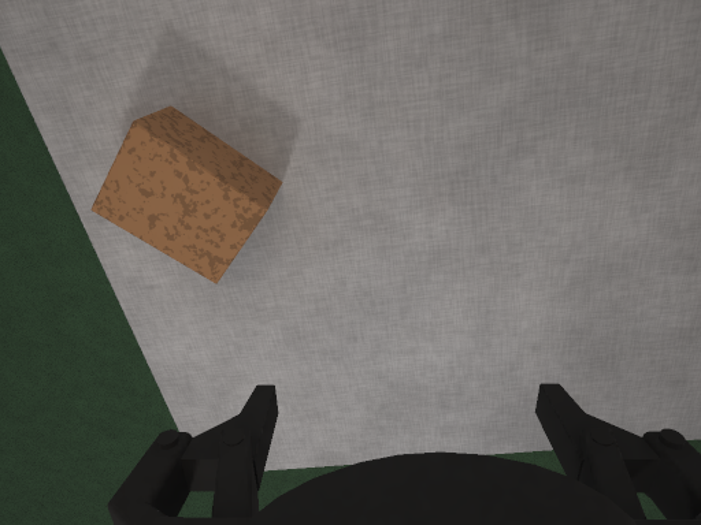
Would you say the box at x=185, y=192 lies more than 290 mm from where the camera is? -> Nope.
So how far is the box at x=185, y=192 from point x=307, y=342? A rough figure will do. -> ~146 mm
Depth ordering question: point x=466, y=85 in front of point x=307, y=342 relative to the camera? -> Yep.
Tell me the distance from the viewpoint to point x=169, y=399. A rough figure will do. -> The depth is 353 mm.
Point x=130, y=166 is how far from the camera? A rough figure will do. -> It's roughly 215 mm from the lens.
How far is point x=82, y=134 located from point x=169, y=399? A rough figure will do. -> Estimated: 207 mm.
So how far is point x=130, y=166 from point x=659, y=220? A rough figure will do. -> approx 299 mm
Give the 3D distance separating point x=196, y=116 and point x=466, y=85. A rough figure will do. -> The distance is about 149 mm.
